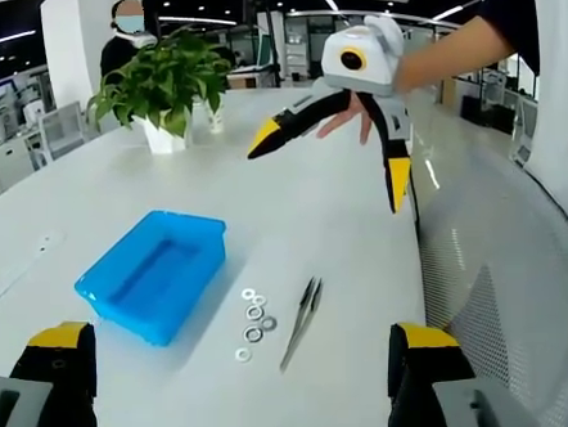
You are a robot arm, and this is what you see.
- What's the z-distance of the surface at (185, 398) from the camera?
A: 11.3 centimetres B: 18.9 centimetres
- B
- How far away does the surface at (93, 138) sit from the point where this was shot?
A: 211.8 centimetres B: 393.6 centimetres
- A
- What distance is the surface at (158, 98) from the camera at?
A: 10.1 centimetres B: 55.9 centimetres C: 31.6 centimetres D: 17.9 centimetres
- B
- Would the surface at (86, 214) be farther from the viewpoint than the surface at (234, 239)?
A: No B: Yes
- B
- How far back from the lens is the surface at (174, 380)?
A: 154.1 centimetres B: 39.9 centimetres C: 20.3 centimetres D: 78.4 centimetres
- C
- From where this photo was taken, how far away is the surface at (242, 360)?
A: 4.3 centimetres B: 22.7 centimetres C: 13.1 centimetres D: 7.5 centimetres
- B
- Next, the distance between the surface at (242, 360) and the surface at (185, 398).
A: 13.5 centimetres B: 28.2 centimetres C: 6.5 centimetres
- C
